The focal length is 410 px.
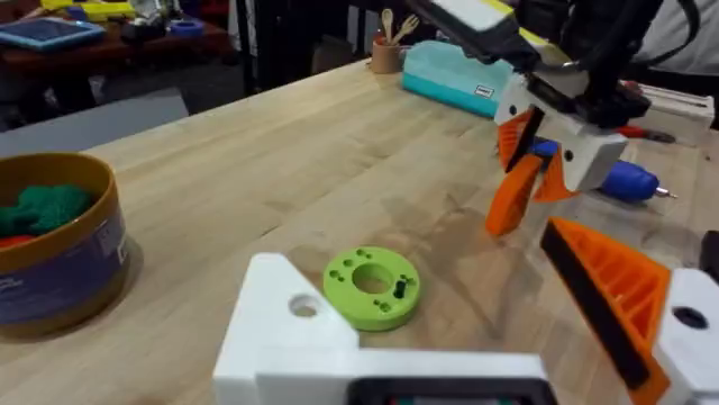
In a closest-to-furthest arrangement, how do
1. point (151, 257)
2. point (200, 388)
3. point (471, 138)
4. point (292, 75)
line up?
point (200, 388)
point (151, 257)
point (471, 138)
point (292, 75)

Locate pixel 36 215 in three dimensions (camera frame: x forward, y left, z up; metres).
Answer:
(0.333, 0.260, -0.007)

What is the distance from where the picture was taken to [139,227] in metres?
0.439

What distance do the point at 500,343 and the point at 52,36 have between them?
1.446 meters

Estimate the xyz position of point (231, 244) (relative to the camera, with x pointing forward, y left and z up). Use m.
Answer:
(0.426, 0.129, -0.040)

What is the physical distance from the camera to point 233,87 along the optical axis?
114.03 inches

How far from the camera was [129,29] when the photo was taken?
1216mm

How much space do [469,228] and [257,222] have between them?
24.0cm

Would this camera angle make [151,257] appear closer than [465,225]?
Yes

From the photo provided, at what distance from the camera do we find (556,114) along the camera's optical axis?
35.5 cm

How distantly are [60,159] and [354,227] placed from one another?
28.6cm

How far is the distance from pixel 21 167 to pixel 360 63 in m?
0.737

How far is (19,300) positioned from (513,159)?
45.1cm

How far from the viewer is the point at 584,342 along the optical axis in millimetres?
352

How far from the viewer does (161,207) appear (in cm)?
47.1

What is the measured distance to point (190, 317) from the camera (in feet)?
1.145

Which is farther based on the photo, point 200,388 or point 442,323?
point 442,323

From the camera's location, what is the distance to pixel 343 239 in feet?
1.452

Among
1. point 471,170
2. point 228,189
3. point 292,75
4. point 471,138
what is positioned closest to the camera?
point 228,189

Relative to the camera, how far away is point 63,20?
1255 mm

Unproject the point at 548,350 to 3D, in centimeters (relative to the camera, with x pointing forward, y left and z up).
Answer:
(34.3, -16.1, -12.0)

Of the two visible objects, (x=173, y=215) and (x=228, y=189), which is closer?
(x=173, y=215)

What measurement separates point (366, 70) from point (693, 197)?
2.102 feet
